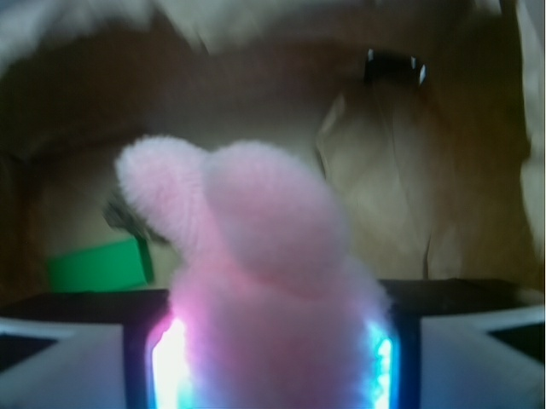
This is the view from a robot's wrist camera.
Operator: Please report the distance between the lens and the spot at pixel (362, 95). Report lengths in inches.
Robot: 8.0 inches
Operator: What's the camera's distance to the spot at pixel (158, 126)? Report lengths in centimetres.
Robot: 20.2 centimetres
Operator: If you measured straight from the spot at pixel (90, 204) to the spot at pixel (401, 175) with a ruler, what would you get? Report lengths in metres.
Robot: 0.218 metres
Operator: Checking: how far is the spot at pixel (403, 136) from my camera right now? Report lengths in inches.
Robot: 7.7 inches
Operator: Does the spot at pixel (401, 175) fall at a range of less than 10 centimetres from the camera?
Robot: no
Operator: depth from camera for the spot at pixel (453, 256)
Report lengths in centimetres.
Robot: 18.7 centimetres
